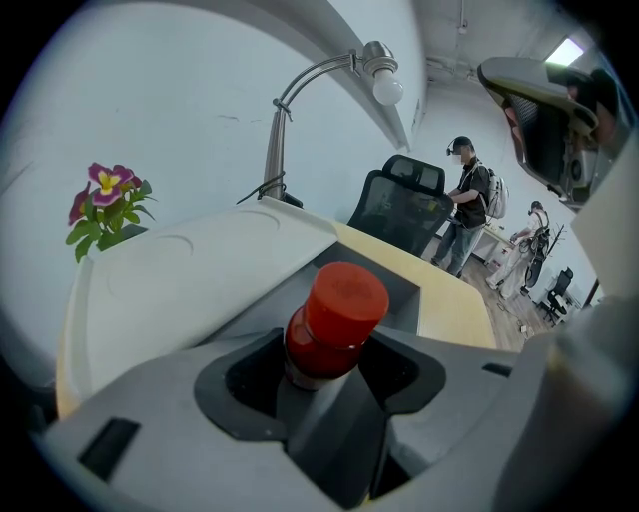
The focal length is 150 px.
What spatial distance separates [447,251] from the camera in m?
1.564

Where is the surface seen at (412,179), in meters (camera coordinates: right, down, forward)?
(0.539, -0.442, 0.754)

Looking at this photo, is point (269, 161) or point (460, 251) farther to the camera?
point (460, 251)

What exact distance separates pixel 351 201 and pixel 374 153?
641 millimetres

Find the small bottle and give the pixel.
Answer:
[334, 325]

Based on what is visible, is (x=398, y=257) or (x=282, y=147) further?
(x=398, y=257)

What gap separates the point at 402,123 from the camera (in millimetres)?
1300

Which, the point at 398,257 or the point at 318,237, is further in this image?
the point at 398,257

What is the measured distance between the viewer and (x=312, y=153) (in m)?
0.728

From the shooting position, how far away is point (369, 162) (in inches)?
56.20

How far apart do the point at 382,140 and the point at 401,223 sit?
4.577 feet

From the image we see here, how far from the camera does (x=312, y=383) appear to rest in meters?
0.083

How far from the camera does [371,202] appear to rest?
873 millimetres

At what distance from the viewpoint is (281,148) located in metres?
0.245

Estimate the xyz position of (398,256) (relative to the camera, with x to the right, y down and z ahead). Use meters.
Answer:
(0.190, 0.004, 0.345)

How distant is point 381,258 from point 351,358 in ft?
0.908

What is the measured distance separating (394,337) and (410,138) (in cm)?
327.4

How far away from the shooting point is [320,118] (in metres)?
0.641
